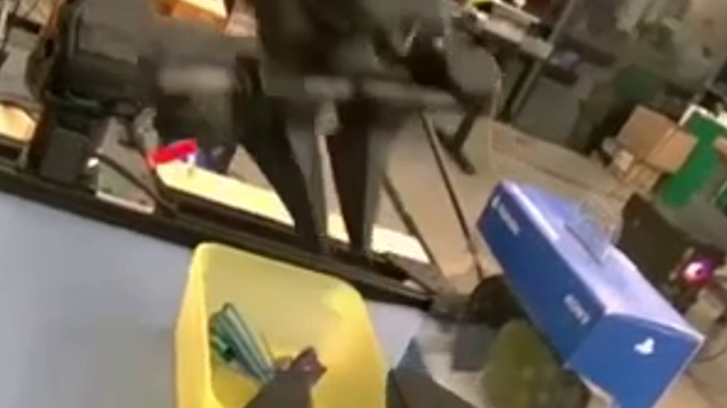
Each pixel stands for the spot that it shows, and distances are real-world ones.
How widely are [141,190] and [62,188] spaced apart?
0.232 ft

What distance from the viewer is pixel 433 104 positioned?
1.308 ft

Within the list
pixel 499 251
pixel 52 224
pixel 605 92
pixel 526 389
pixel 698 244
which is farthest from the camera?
pixel 605 92

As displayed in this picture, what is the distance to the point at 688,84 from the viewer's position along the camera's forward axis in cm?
487.6

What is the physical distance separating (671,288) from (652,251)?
0.18 meters

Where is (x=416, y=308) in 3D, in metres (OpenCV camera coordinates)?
(0.047, 0.096, 0.731)

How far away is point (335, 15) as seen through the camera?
0.36 meters

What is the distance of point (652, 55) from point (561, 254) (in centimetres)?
467.7

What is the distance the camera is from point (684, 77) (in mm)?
4867

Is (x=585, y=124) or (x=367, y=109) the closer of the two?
(x=367, y=109)

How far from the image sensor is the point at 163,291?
0.58m

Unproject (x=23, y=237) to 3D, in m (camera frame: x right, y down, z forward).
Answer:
(-0.251, 0.024, 0.565)

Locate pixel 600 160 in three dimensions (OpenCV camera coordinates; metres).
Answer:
(1.411, -0.247, 4.985)

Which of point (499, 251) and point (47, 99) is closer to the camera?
point (499, 251)

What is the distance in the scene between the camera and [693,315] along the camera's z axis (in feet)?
11.55

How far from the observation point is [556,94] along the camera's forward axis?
481.6 centimetres

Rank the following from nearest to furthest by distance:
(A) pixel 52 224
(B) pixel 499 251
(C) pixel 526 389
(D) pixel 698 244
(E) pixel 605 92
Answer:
(C) pixel 526 389 → (B) pixel 499 251 → (A) pixel 52 224 → (D) pixel 698 244 → (E) pixel 605 92

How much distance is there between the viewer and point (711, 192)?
362.3 cm

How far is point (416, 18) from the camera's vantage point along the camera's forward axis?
0.37 meters

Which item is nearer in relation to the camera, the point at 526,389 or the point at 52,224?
the point at 526,389

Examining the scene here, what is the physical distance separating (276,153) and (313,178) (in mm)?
22

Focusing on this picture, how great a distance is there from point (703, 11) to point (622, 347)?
4.81 metres

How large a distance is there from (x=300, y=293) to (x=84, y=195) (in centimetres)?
20.2
